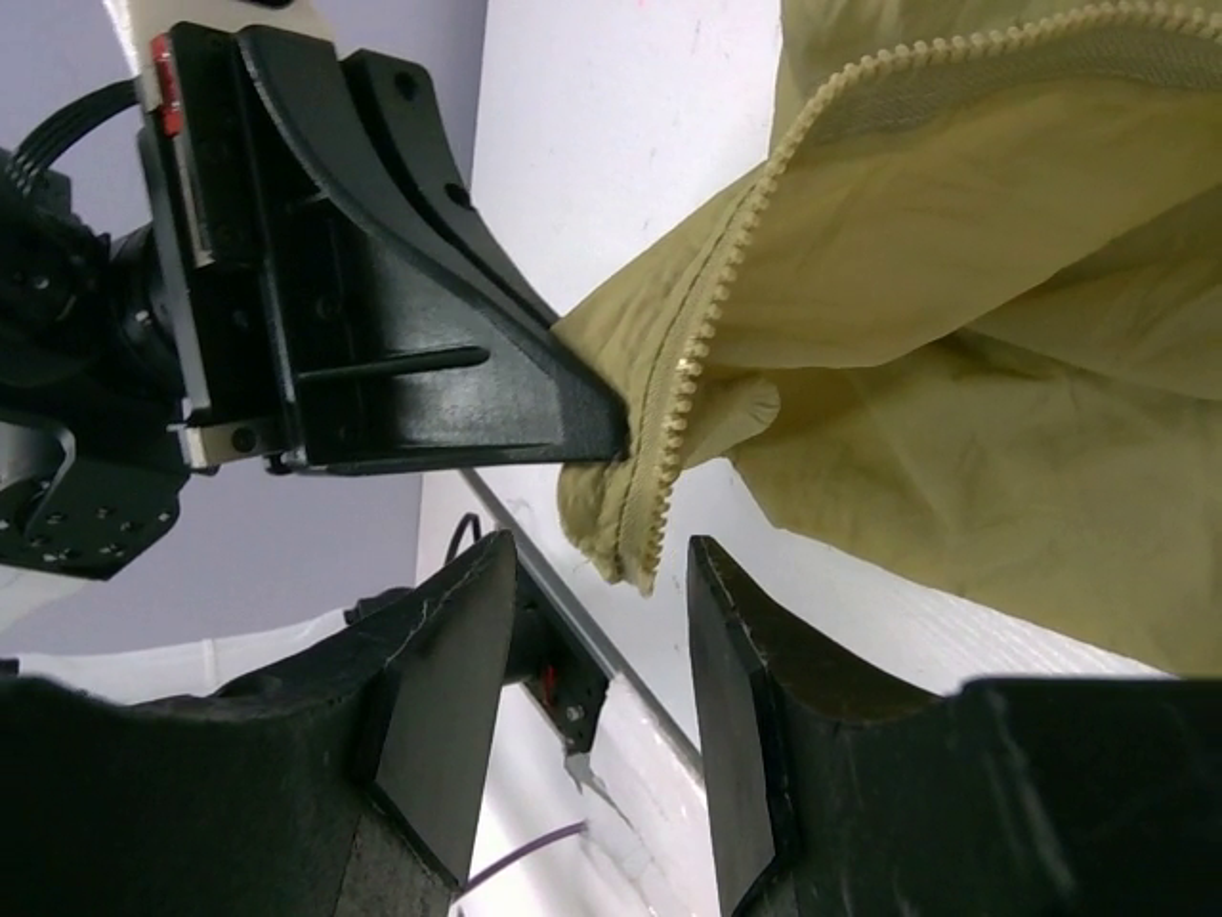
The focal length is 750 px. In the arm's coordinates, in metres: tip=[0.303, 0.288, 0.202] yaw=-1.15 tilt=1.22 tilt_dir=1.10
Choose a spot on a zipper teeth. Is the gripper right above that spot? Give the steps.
Zipper teeth: pixel (944, 52)
Spot straight below the gripper: (620, 546)
Error right in the picture ≈ 0.043 m
Error up in the picture ≈ 0.090 m
Picture right, in the arm's axes = (cos(yaw), sin(yaw)) = (cos(-1.15), sin(-1.15)) = (0.408, -0.913)
Picture up, in the arm's axes = (-sin(yaw), cos(yaw)) = (0.913, 0.408)
Move = error right · picture right + error up · picture up = 0.043 · (0.408, -0.913) + 0.090 · (0.913, 0.408) = (0.100, -0.003) m
Goal = tip + move = (0.303, 0.288) + (0.100, -0.003) = (0.403, 0.285) m
Distance to move = √(0.100² + (-0.003)²) = 0.100 m
Lined up (within 0.02 m)? 0.100 ≥ 0.02, so no
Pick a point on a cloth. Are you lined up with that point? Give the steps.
Cloth: pixel (1020, 329)
Spot straight below the gripper: (620, 546)
Error right in the picture ≈ -0.004 m
Error up in the picture ≈ 0.052 m
Picture right, in the arm's axes = (cos(yaw), sin(yaw)) = (cos(-1.15), sin(-1.15)) = (0.408, -0.913)
Picture up, in the arm's axes = (-sin(yaw), cos(yaw)) = (0.913, 0.408)
Move = error right · picture right + error up · picture up = -0.004 · (0.408, -0.913) + 0.052 · (0.913, 0.408) = (0.046, 0.025) m
Goal = tip + move = (0.303, 0.288) + (0.046, 0.025) = (0.349, 0.313) m
Distance to move = √(0.046² + 0.025²) = 0.052 m
Lined up (within 0.02 m)? 0.052 ≥ 0.02, so no
